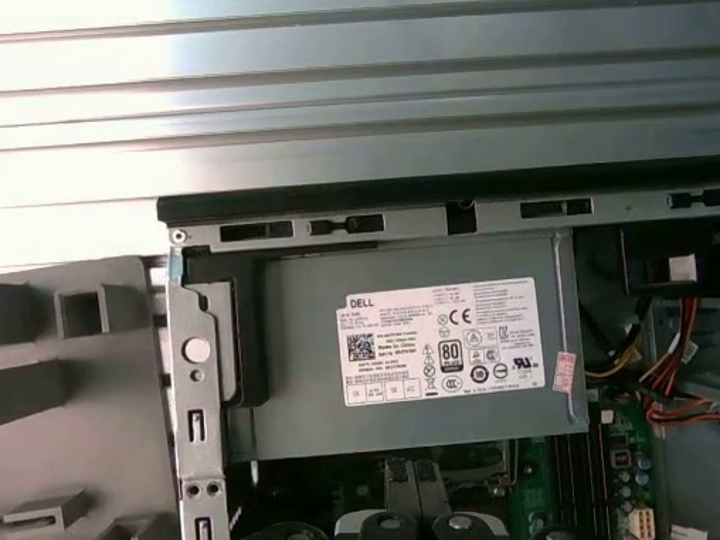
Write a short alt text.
A robot gripper's view into a desktop computer with its insides exposed.
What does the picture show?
An opened computer case with a Dell-labelled metal power supply, coloured wires and a green circuit board, with gripper parts at the bottom edge.
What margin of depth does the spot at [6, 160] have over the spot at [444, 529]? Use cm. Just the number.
27.4
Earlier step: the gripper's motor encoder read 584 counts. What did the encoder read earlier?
The encoder read 584 counts.
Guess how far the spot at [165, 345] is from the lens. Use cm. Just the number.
37.5
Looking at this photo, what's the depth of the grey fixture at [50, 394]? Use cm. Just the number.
35.5
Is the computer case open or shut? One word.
Open
